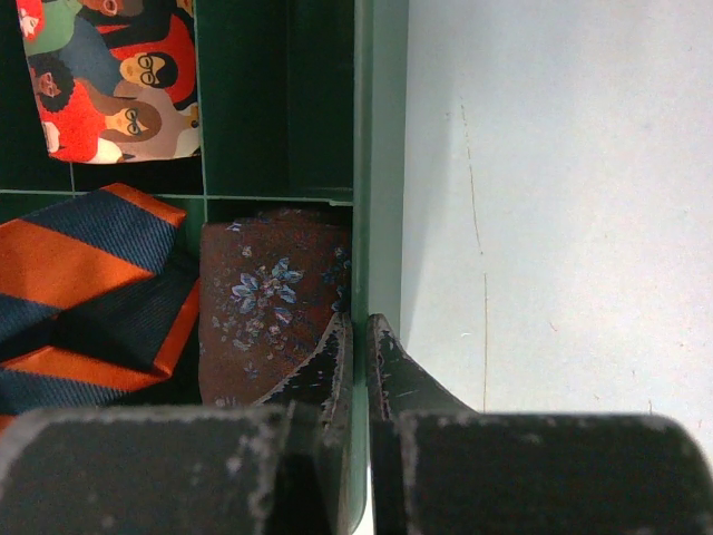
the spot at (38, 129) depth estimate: 22 cm
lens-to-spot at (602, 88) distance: 18 cm
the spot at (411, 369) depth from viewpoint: 10 cm
